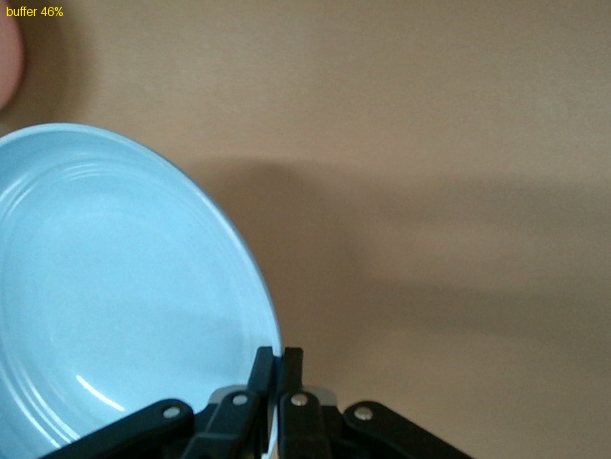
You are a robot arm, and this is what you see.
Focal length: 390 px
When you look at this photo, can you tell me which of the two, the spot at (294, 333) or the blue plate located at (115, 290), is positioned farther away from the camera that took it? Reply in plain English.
The spot at (294, 333).
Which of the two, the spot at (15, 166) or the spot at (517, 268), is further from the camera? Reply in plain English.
I'd go with the spot at (517, 268).
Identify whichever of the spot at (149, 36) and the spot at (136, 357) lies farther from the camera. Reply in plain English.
I'd go with the spot at (149, 36).
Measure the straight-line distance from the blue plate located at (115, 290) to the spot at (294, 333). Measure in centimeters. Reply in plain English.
roughly 18.3 centimetres
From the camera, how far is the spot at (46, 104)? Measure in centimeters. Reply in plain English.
30.5 centimetres, roughly.
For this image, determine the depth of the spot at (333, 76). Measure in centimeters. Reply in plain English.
The depth is 27.4 centimetres.
